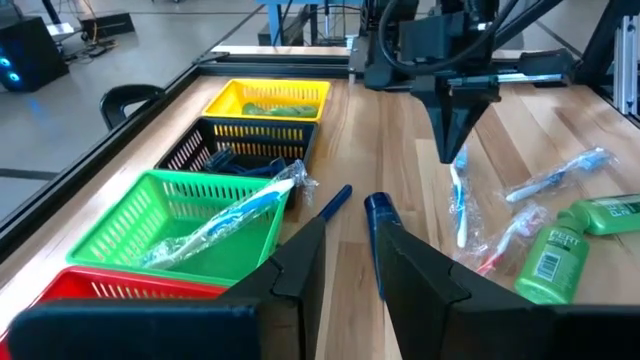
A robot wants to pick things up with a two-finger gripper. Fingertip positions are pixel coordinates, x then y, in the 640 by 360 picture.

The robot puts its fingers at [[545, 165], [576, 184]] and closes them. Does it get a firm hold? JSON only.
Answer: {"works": true}

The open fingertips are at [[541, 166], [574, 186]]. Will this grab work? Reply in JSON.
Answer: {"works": true}

